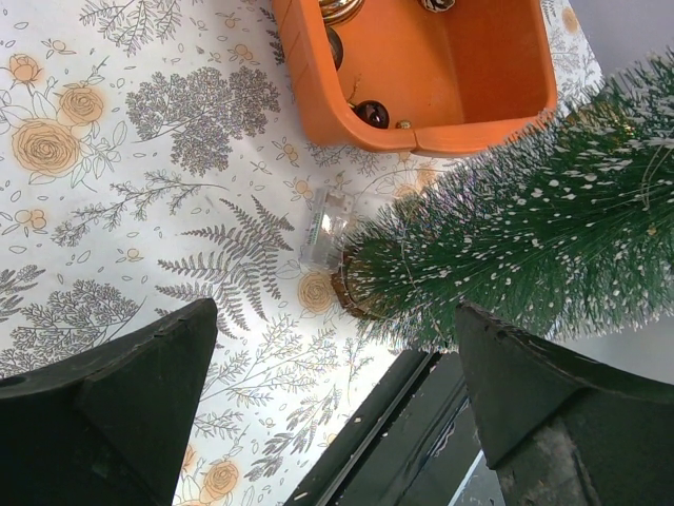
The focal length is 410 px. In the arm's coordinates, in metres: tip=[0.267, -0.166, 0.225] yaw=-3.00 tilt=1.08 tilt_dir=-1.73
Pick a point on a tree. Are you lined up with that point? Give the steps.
Tree: at (549, 234)
Where the gripper would land, going straight down: (206, 309)
Gap right in the image ≈ 0.079 m
Gap up in the image ≈ 0.032 m
Image right, in the arm's axes = (cos(yaw), sin(yaw)) = (cos(-3.00), sin(-3.00)) = (-0.990, -0.141)
Image up, in the arm's axes = (-sin(yaw), cos(yaw)) = (0.141, -0.990)
Move = gap right × image right + gap up × image up = 0.079 × (-0.990, -0.141) + 0.032 × (0.141, -0.990) = (-0.074, -0.043) m
Target = tip + move = (0.267, -0.166) + (-0.074, -0.043) = (0.193, -0.209) m
Length of the move = √((-0.074)² + (-0.043)²) = 0.086 m
Lined up (within 0.02 m)? 0.086 ≥ 0.02, so no
